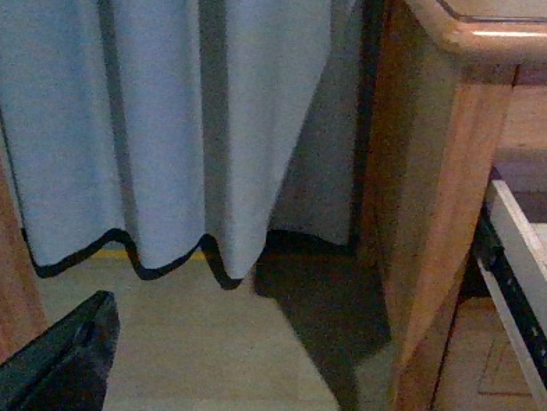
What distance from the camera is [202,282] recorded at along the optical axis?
88.3 centimetres

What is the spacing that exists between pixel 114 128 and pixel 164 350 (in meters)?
0.322

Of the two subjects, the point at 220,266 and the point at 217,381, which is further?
the point at 220,266

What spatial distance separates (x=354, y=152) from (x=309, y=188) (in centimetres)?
9.9

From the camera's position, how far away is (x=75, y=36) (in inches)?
28.29

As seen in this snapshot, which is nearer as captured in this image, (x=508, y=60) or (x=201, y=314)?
(x=508, y=60)

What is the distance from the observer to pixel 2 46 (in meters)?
0.666

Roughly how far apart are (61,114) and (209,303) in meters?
0.342

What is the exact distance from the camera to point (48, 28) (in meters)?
0.689

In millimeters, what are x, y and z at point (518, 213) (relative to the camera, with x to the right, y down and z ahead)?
(171, 6, 383)

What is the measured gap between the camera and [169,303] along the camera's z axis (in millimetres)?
844

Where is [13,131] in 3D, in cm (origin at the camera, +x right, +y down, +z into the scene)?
(-33.7, -9.6, 72.3)

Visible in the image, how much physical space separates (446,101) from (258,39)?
33.4cm

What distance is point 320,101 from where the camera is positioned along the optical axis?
78.1 centimetres

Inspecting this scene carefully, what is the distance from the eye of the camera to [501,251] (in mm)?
398

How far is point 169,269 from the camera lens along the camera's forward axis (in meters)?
0.908

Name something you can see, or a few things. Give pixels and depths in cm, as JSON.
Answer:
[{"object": "honey-coloured wooden nightstand", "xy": [440, 135], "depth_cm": 40.7}]

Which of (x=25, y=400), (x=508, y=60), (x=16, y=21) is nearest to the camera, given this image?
(x=25, y=400)
